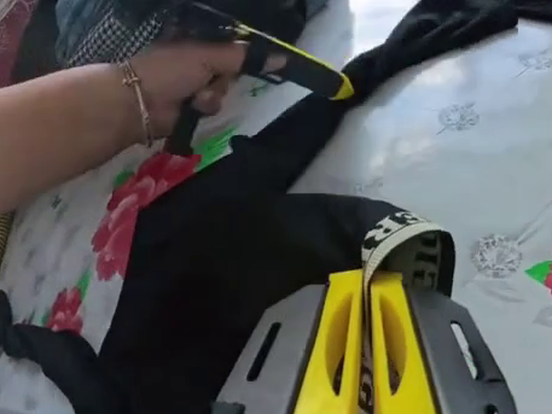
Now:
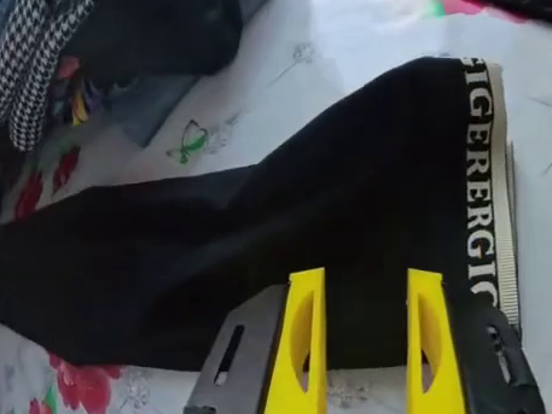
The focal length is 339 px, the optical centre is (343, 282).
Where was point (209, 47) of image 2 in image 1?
[283, 26]
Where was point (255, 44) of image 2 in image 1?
[314, 31]
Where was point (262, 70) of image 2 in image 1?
[318, 45]
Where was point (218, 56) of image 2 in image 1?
[290, 31]
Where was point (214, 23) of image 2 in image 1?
[289, 10]
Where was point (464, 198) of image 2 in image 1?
moved
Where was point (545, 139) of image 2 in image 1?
[505, 72]
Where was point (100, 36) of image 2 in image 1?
[208, 3]
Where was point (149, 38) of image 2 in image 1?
[242, 11]
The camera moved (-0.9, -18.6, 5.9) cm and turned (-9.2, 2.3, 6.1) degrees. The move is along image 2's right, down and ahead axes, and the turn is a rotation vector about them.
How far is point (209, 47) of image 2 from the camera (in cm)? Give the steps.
Match in image 1: (283, 26)
Lens distortion: too large to triangulate
Depth ≈ 29.3 cm
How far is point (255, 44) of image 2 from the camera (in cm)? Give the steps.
Match in image 1: (314, 31)
Lens distortion: too large to triangulate
Depth ≈ 32.1 cm
